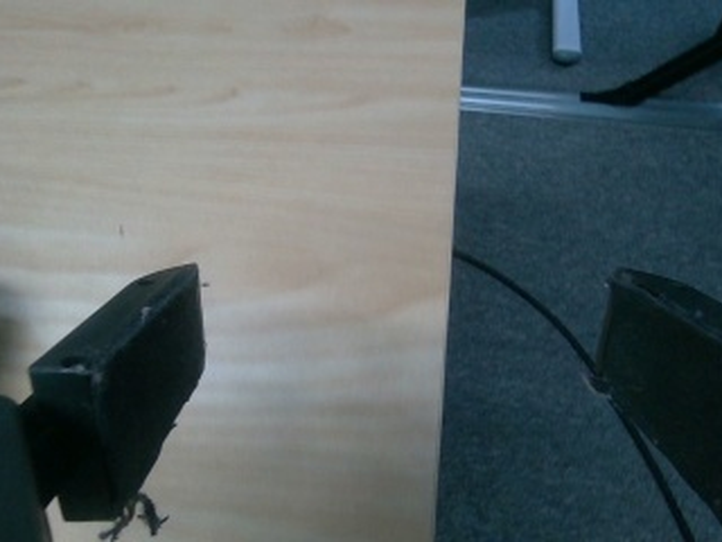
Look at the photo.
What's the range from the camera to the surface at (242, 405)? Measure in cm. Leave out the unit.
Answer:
14.6
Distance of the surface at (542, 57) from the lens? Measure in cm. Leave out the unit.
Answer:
128.2
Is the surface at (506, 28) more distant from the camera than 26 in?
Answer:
Yes
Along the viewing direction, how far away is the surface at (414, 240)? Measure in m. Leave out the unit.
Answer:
0.182
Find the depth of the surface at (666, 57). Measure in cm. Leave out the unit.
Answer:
125.8
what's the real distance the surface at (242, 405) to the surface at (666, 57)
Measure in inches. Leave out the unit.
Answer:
59.0
